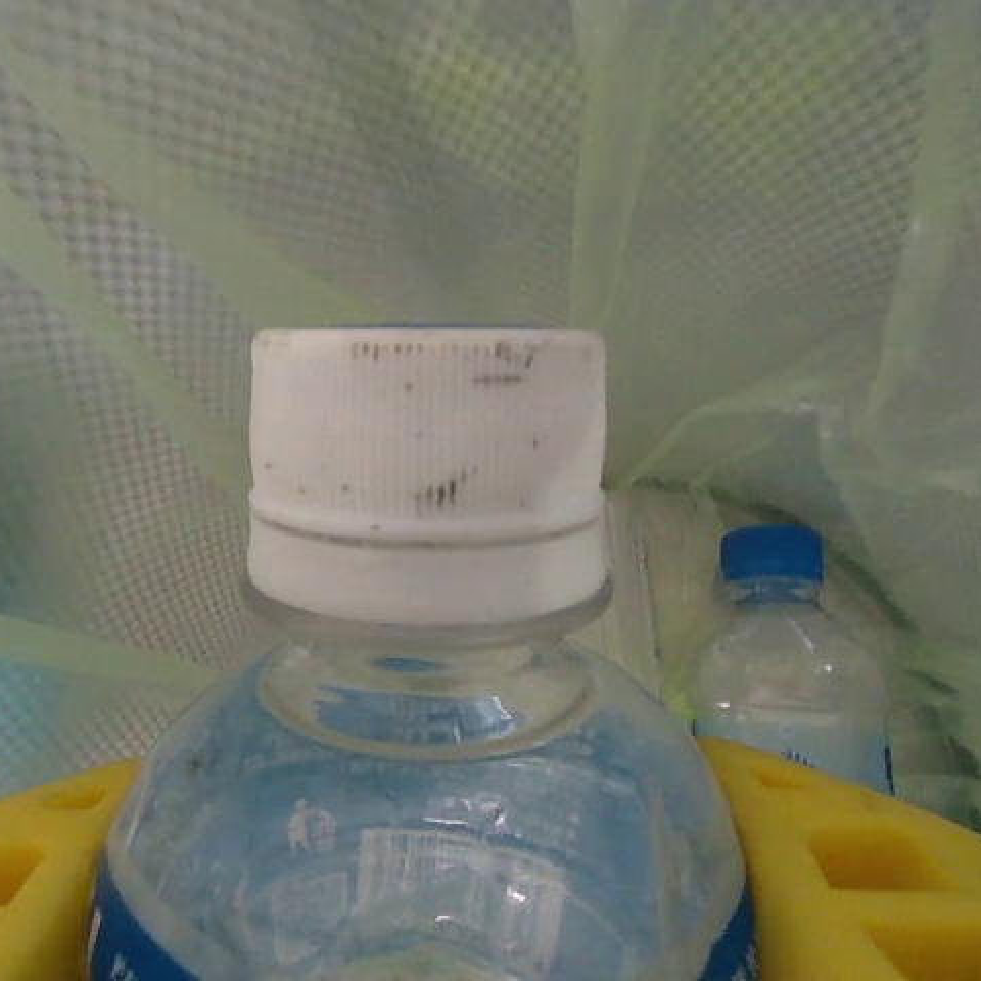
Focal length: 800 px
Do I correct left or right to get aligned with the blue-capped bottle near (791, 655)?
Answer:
Right.
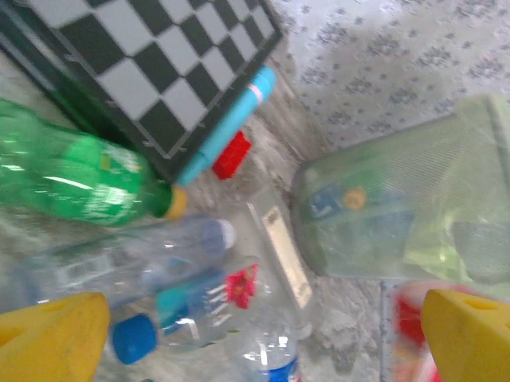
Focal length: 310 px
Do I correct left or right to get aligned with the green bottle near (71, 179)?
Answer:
Left.
